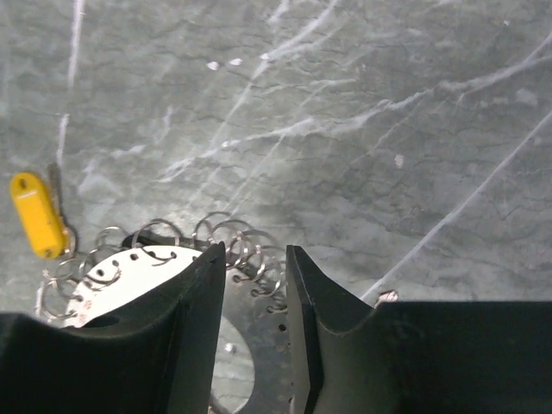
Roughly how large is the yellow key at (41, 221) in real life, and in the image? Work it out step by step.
Actual size ≈ 4.8 cm
Edge pixels: (23, 172), (55, 257)
Size in pixels = sqrt((55 - 23)^2 + (257 - 172)^2) = 91 px
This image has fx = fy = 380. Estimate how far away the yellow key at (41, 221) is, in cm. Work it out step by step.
Distance from the camera = focal length * actual size / size in pixels = 380 * 4.8 / 91 = 20.0 cm
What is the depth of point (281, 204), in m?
0.179
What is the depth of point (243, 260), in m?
0.189
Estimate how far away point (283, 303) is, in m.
0.191
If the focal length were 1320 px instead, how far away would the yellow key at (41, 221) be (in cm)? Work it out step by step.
Distance from the camera = focal length * actual size / size in pixels = 1320 * 4.8 / 91 = 69.6 cm
